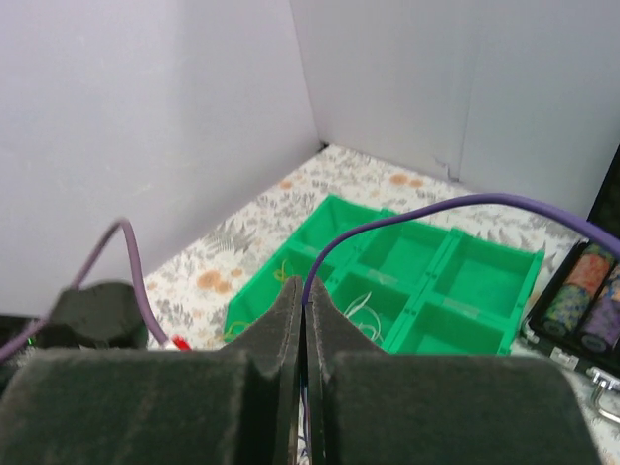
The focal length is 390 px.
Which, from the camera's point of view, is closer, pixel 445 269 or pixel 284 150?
pixel 445 269

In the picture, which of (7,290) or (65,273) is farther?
(65,273)

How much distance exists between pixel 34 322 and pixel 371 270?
1.341 ft

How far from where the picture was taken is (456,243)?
1.922 feet

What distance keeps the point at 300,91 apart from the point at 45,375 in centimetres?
98.7

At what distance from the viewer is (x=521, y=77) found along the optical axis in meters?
0.608

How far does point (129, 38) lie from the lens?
64.2 centimetres

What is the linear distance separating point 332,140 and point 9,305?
0.771 metres

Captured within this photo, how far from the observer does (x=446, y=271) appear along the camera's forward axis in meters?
0.573

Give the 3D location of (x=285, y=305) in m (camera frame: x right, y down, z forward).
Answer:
(-0.007, 0.020, 0.109)

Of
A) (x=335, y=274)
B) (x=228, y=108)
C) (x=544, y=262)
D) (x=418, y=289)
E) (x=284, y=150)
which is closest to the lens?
(x=418, y=289)

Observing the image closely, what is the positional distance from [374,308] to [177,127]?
509mm

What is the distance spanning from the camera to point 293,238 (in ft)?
2.166

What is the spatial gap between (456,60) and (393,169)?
0.906ft

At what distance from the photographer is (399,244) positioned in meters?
0.708

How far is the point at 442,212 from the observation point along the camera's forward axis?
29.66 inches

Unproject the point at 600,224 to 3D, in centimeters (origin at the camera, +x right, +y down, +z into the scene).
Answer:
(44.2, -1.3, 58.9)

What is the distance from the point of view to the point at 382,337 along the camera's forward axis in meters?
0.573

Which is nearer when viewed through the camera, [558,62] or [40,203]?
[558,62]

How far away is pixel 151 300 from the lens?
0.729 metres

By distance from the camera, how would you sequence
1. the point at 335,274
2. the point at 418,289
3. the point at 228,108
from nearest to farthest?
the point at 418,289, the point at 335,274, the point at 228,108

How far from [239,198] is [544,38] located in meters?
0.668

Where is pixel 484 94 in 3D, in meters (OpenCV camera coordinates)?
(0.299, -0.236, 0.667)
